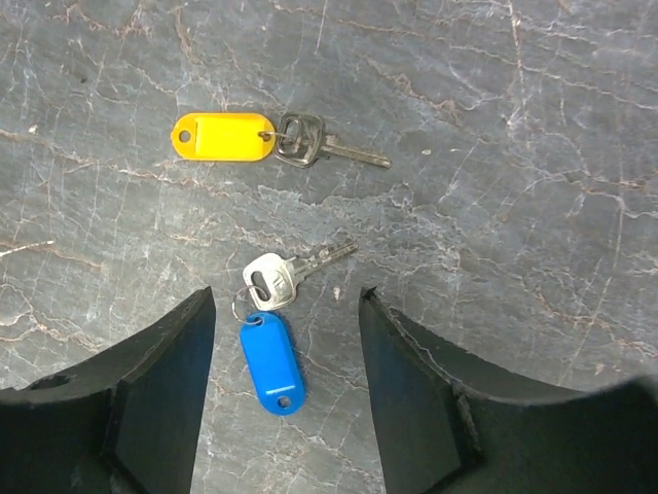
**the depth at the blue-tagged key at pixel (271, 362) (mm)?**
198 millimetres

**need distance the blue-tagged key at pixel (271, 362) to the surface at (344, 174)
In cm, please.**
9.1 centimetres

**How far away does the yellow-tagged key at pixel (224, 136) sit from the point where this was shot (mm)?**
201 millimetres

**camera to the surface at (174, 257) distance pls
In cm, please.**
20.5 centimetres

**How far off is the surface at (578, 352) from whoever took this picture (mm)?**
203 millimetres

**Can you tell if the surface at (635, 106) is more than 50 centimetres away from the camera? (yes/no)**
No

